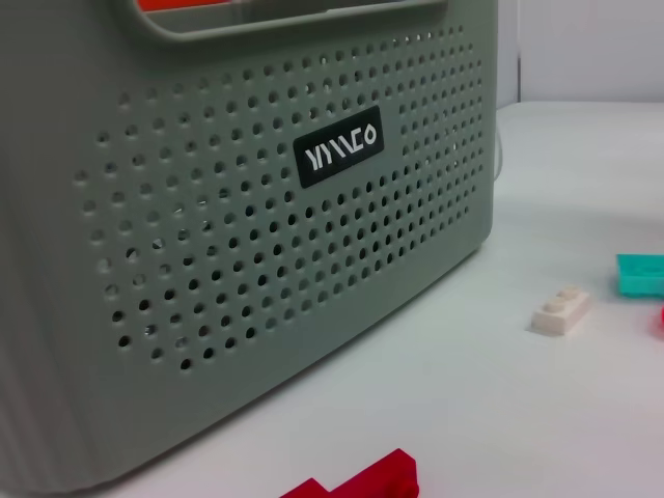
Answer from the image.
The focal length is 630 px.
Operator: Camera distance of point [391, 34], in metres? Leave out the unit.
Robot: 0.293
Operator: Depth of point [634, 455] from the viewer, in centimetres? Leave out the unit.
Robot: 23.1
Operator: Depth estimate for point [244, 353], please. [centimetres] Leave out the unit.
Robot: 26.7
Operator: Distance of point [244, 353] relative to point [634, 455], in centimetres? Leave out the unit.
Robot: 15.4
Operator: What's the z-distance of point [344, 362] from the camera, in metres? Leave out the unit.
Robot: 0.311
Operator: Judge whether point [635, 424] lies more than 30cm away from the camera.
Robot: nope
